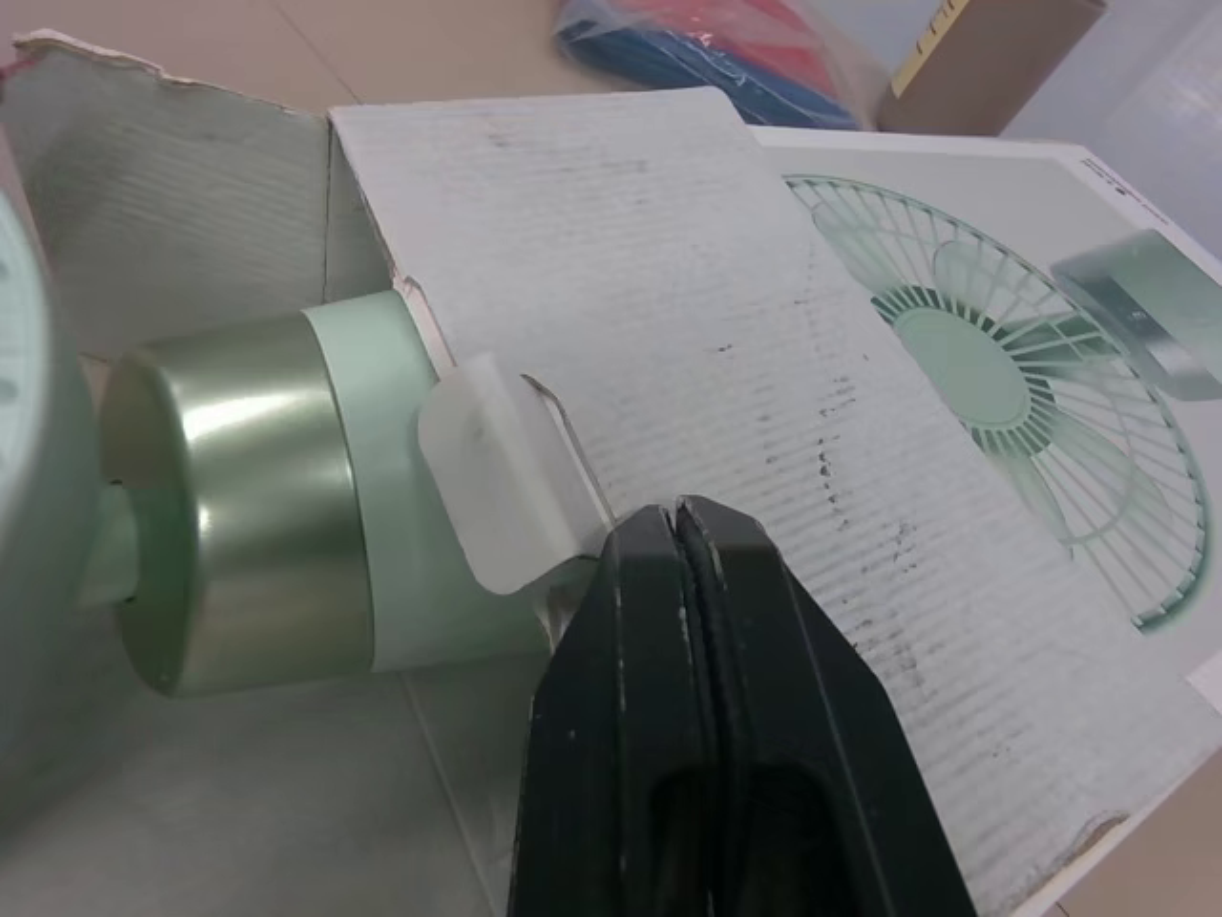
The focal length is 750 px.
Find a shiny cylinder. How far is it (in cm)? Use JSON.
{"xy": [231, 505], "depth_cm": 8.7}
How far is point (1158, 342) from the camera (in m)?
0.167
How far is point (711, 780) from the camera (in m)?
0.061
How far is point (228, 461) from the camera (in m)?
0.088
